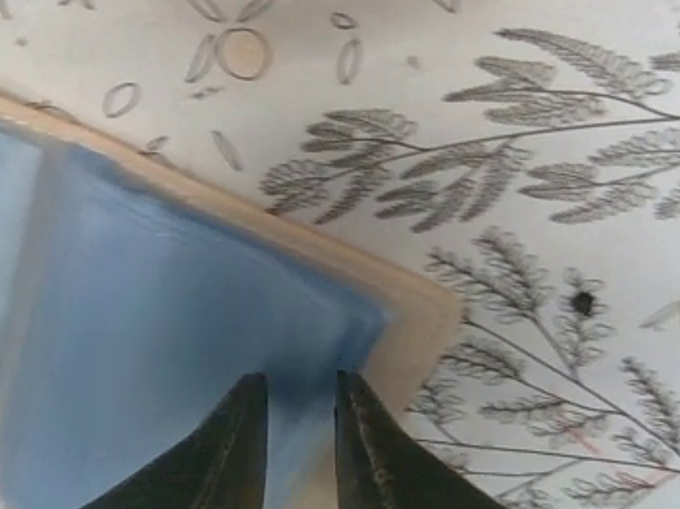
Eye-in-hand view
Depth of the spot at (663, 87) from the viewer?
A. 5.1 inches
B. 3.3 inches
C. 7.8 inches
A.
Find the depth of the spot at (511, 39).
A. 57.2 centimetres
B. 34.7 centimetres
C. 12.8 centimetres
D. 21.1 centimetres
C.
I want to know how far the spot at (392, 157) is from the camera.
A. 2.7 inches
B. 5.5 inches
B.
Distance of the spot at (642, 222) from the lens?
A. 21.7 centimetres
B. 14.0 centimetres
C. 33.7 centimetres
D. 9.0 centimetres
B.
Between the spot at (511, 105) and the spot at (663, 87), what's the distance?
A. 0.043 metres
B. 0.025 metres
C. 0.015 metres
B.
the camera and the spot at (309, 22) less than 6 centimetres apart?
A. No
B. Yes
A.
